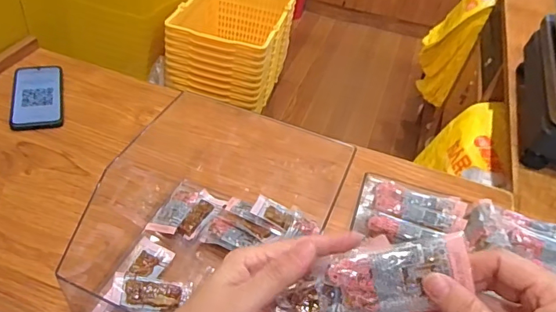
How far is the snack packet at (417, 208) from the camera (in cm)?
40.6
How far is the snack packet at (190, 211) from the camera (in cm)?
57.5
